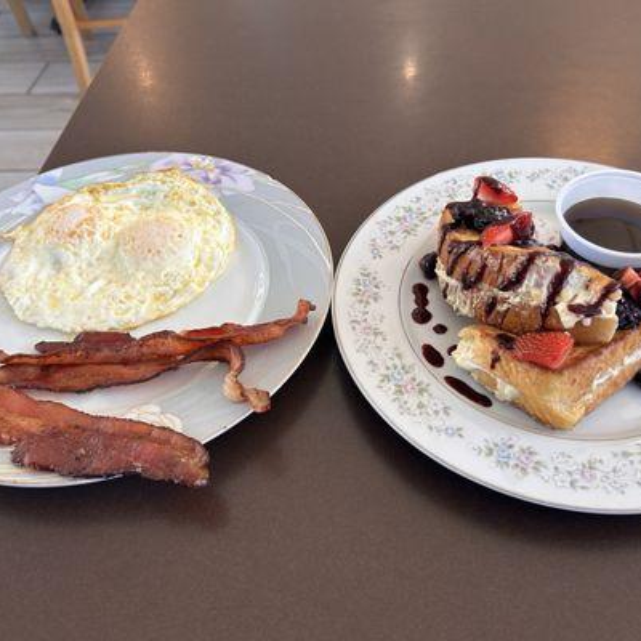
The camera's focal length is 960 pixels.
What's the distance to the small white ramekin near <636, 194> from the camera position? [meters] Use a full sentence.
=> Seen from the camera, the small white ramekin near <636, 194> lies at a depth of 0.548 m.
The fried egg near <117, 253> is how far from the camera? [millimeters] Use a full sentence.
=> Measured from the camera, the fried egg near <117, 253> is 588 mm away.
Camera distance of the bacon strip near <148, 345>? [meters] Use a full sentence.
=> The camera is separated from the bacon strip near <148, 345> by 0.502 m.
